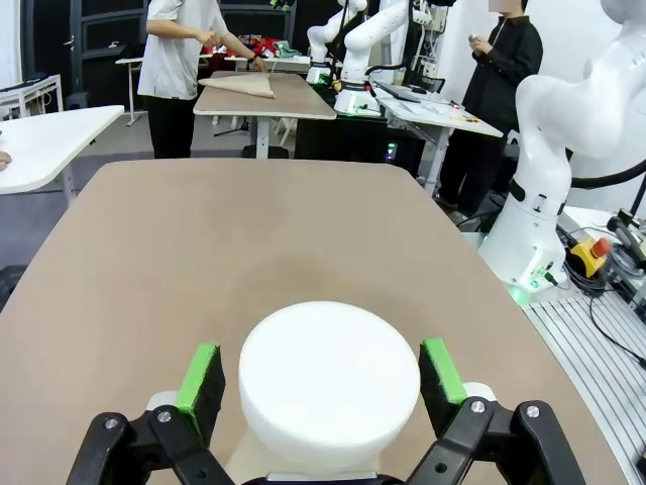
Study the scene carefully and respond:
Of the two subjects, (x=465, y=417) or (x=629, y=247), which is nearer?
(x=465, y=417)

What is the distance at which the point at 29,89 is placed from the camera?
2.288 meters

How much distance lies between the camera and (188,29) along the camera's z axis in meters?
1.268

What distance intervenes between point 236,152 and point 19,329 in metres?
2.925

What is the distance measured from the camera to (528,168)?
21.91 inches

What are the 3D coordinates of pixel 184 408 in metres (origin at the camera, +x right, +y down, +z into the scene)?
(-0.043, 0.050, 0.102)

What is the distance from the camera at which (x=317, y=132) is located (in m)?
1.746

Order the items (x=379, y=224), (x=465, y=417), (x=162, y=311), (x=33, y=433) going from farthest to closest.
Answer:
(x=379, y=224) > (x=162, y=311) > (x=33, y=433) > (x=465, y=417)

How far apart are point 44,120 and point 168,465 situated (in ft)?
3.955

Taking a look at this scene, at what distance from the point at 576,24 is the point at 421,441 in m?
2.850

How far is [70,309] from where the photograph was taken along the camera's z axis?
0.302 m

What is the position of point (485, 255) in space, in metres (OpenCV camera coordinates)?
(0.326, 0.010, 0.680)

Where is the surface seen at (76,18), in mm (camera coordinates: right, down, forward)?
(-3023, -2847, 3088)

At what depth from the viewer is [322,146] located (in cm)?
175.9

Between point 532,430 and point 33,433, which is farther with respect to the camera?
point 33,433

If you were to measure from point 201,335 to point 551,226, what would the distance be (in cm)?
60.3

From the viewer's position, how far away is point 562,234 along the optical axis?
2.610 ft

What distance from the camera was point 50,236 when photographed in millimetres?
399

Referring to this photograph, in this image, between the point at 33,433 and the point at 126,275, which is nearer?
the point at 33,433

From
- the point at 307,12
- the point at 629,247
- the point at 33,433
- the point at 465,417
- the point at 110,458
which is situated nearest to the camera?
the point at 110,458

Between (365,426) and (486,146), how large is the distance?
233.4 cm

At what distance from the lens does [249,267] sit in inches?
15.60

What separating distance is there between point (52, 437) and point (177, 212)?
1.122ft
